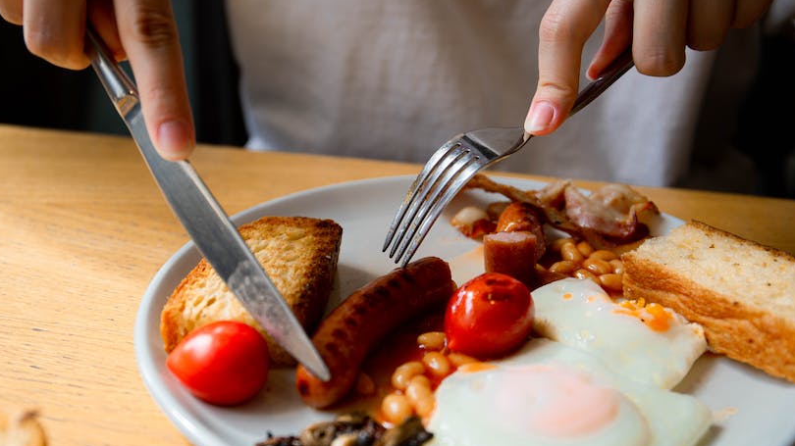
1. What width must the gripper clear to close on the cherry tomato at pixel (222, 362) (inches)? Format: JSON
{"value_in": 1.4}
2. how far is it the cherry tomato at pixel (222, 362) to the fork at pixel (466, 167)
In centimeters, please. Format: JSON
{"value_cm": 14.2}
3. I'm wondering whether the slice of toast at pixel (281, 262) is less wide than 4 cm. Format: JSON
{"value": false}
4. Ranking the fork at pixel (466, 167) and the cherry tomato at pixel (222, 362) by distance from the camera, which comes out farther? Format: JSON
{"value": "fork"}
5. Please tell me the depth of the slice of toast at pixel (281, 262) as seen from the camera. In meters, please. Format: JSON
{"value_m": 0.426}
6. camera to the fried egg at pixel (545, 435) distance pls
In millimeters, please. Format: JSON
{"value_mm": 331}
